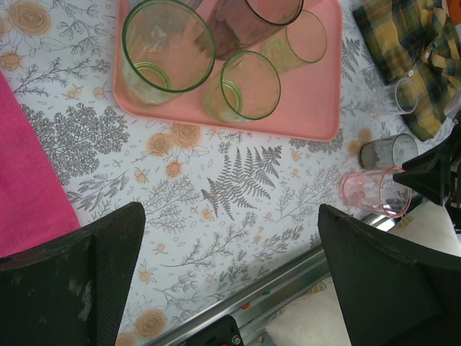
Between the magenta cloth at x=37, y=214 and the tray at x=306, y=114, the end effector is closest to the magenta cloth.
